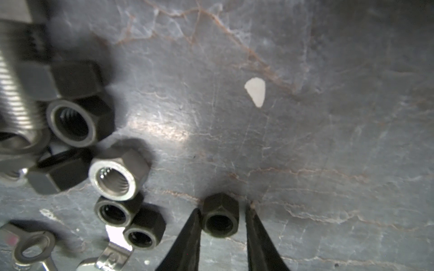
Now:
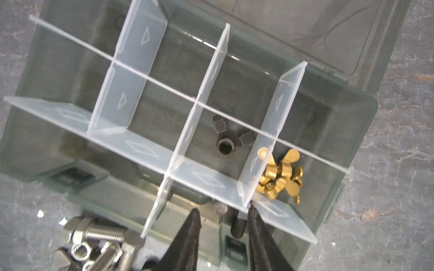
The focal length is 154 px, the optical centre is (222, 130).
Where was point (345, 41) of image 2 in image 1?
out of view
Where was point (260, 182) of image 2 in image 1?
out of view
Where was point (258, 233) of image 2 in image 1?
on the gripper
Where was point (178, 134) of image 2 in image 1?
out of view
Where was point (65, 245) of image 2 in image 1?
out of view
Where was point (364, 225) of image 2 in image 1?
out of view
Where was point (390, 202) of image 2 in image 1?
out of view
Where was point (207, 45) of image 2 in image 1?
out of view
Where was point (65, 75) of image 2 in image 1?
out of view
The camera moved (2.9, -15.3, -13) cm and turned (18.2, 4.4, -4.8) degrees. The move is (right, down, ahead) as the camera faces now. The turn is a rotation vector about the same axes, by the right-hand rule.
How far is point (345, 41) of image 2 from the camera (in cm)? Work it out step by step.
Same point in image 1: out of view, so can't triangulate
Depth ≈ 17.8 cm
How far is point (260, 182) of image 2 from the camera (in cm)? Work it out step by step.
Same point in image 1: out of view, so can't triangulate
Depth ≈ 18.2 cm
